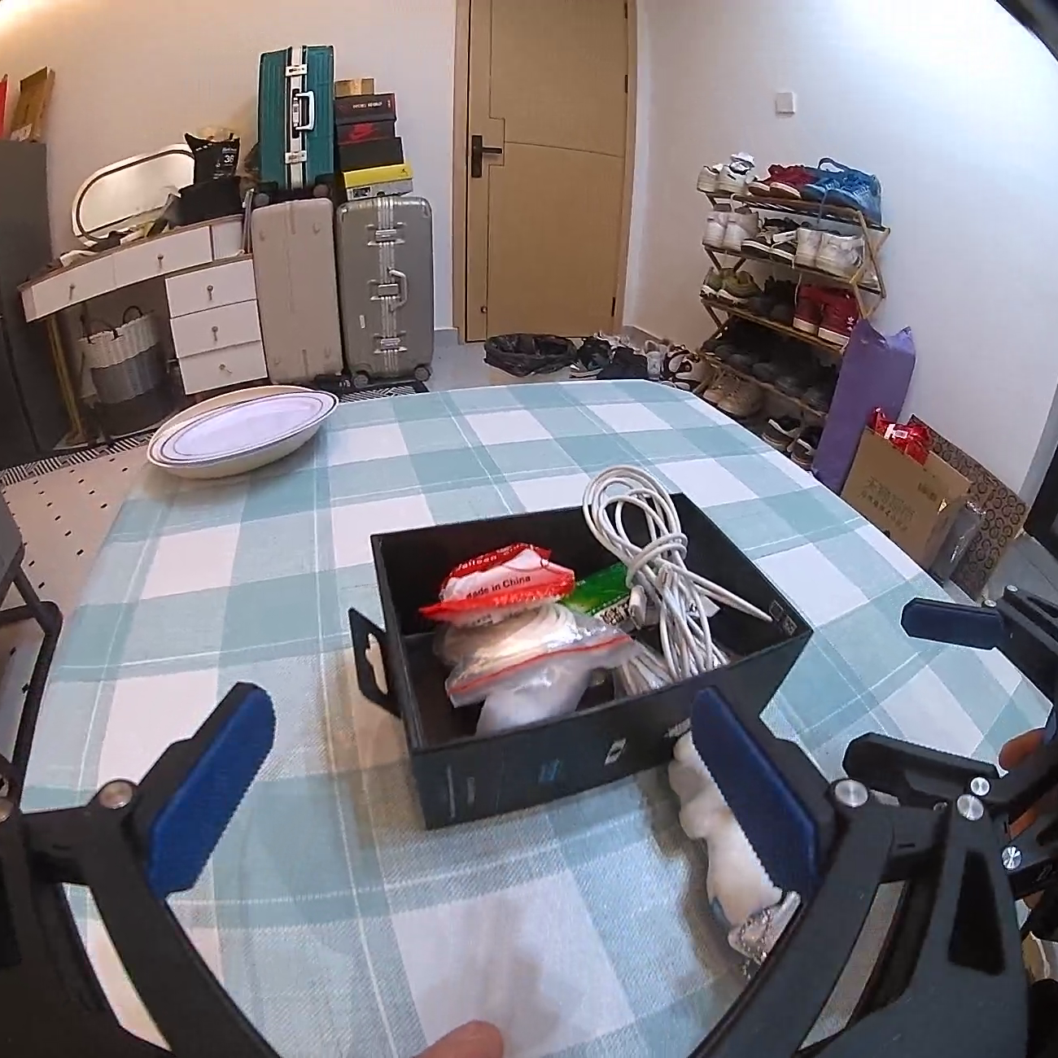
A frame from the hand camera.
Query: The red-and-white balloon glue packet: how long in mm? A rough figure will do. Reply in plain English.
Result: I'd put the red-and-white balloon glue packet at 60 millimeters.
Query: In this picture, how far from the camera is the red-and-white balloon glue packet in mm? A rough figure will do. Reply in plain English.
Result: That's 211 millimeters.
Query: Of the black box at pixel <372, 152> and the white plush toy, which sits deeper in the scene? Reply in plain English.
Result: The black box is further away.
